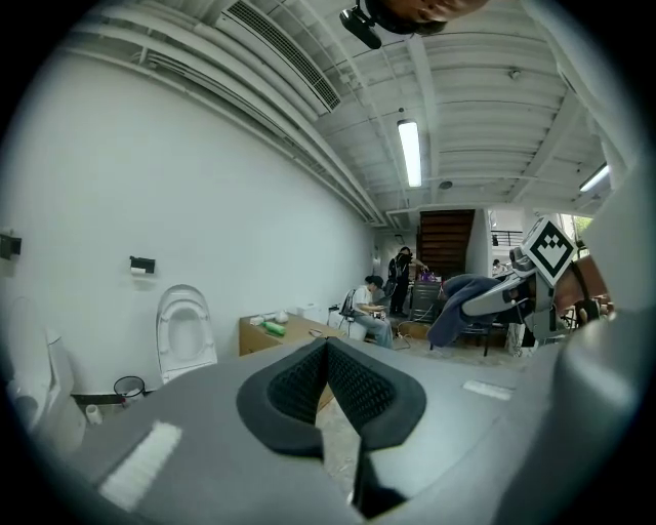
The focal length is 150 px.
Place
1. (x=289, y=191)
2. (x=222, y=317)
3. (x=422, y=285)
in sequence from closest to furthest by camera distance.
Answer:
1. (x=222, y=317)
2. (x=289, y=191)
3. (x=422, y=285)

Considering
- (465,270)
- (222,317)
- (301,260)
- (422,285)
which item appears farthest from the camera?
(465,270)

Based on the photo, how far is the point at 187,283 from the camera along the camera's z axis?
2.940 feet

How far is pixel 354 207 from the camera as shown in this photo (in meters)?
3.156

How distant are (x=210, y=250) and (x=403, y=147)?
2072 mm

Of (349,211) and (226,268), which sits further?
(349,211)

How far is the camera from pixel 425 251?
12.707 feet

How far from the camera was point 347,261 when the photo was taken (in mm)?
2985

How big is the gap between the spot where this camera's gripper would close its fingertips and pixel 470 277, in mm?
244

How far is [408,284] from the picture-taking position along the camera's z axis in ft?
10.659

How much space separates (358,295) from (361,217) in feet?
6.800

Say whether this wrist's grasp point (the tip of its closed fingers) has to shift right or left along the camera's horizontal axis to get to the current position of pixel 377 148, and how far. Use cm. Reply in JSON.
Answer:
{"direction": "right", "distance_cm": 67.1}

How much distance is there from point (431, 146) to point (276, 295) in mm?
2488

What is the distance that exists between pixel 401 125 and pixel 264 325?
2130 mm

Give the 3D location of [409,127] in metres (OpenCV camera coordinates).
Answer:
(0.759, -1.247, 1.059)

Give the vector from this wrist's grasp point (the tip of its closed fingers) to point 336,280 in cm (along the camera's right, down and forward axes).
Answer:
(15.5, 26.0, 254.0)

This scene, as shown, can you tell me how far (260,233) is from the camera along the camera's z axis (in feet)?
4.684

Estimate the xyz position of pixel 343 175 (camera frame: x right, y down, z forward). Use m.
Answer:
(0.240, -1.249, 2.055)

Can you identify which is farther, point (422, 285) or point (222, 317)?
point (422, 285)

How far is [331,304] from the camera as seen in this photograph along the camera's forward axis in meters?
2.526

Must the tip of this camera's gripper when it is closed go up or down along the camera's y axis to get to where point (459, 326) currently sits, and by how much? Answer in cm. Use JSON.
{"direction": "down", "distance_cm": 4.3}

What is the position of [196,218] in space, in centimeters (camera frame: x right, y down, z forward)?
(-97.9, -32.6, 93.4)

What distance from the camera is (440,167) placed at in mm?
1835

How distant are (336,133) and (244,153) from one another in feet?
3.757

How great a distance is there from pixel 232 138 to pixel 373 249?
4.041 m

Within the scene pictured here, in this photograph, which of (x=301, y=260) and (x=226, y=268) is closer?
(x=226, y=268)

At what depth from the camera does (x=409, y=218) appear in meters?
3.530
